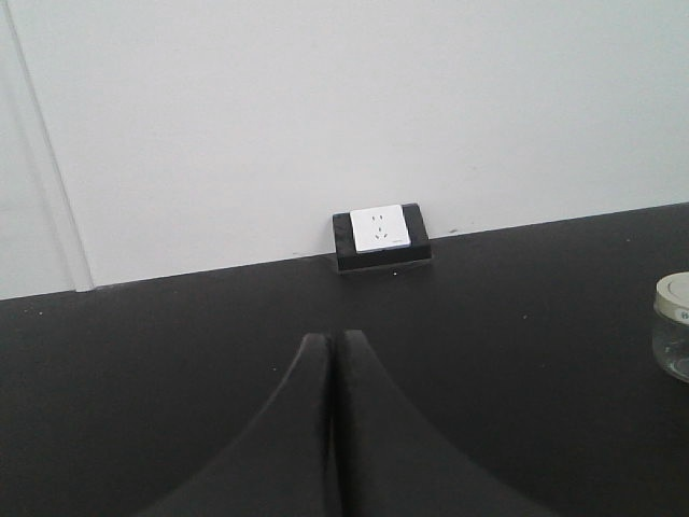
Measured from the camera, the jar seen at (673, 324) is 45.1 cm away.
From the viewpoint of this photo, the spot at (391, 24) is 78.4 cm away.
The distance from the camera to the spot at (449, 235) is 89.4 cm.
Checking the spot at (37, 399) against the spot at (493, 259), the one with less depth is the spot at (37, 399).
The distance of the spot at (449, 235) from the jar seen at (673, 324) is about 45.8 cm.
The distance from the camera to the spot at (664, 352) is 47.0 cm.
